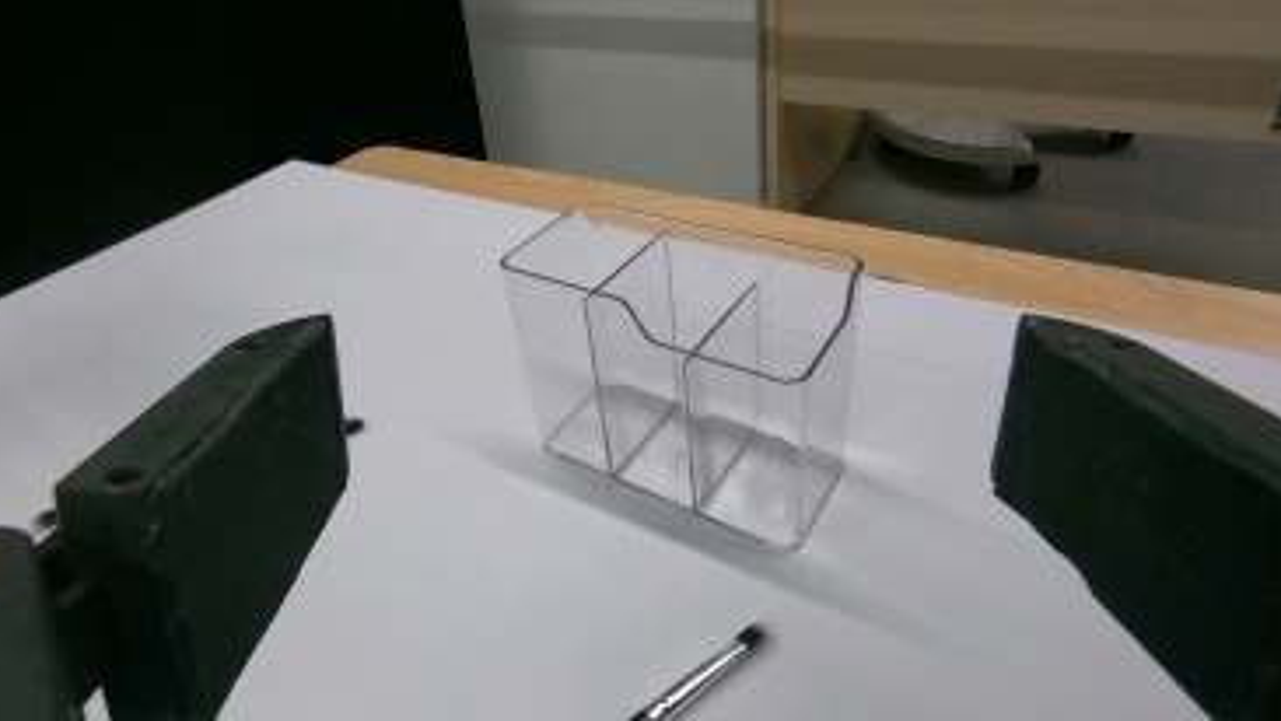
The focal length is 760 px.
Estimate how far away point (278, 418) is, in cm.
7.8
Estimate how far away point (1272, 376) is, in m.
0.338
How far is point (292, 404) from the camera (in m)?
0.082
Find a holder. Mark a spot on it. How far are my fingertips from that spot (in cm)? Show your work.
Where the fingertips would meet: at (660, 344), depth ≈ 11.2 cm
Holder: at (687, 320), depth ≈ 32.6 cm
Forward = object depth − fingertip depth = 32.6 − 11.2 = 21.4 cm
Right of the fingertips ≈ 2.9 cm
Down from the fingertips ≈ 0.2 cm
Straight-line distance = √(forward² + right² + down²) = √(21.4² + 2.9² + 0.2²) = 21.6 cm
